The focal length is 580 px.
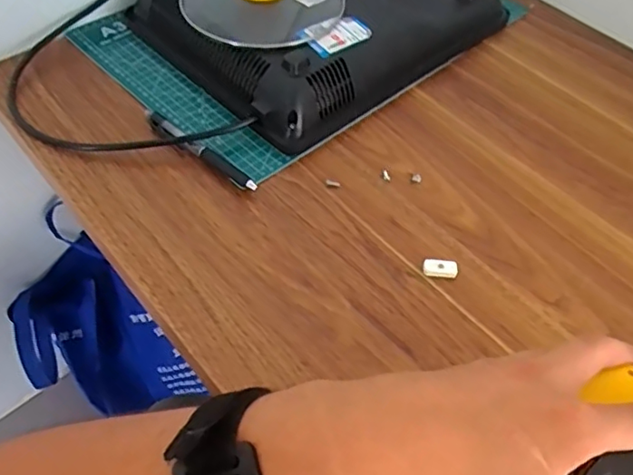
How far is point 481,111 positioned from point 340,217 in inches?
8.32

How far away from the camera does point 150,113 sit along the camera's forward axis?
1.739 ft

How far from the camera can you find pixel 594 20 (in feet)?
2.296

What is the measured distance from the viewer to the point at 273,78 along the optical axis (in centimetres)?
52.2

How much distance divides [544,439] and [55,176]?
16.71 inches

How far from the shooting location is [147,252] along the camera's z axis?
0.444m

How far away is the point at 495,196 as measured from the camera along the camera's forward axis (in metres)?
0.512

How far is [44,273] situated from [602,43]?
2.678 feet

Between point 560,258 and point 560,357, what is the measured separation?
0.235 meters

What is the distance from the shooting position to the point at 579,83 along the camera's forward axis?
62.8 cm

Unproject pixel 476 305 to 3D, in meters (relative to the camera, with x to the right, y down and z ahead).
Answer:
(0.121, 0.052, 0.437)

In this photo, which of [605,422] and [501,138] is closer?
[605,422]

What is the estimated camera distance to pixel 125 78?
0.578 metres

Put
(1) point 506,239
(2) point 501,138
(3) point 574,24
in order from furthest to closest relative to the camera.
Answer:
(3) point 574,24 > (2) point 501,138 > (1) point 506,239

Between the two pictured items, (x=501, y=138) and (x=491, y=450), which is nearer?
(x=491, y=450)

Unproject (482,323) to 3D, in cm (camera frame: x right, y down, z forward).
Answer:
(12.3, 6.4, 42.7)

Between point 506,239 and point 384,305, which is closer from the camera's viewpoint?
point 384,305

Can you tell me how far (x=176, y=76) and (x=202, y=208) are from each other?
177 millimetres

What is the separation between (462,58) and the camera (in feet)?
2.077

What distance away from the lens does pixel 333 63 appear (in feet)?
1.728

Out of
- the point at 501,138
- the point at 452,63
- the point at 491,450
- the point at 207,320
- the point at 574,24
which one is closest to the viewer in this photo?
the point at 491,450

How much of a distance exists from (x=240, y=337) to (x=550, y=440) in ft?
0.770

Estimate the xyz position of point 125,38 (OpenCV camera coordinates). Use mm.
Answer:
(-204, -212, 614)
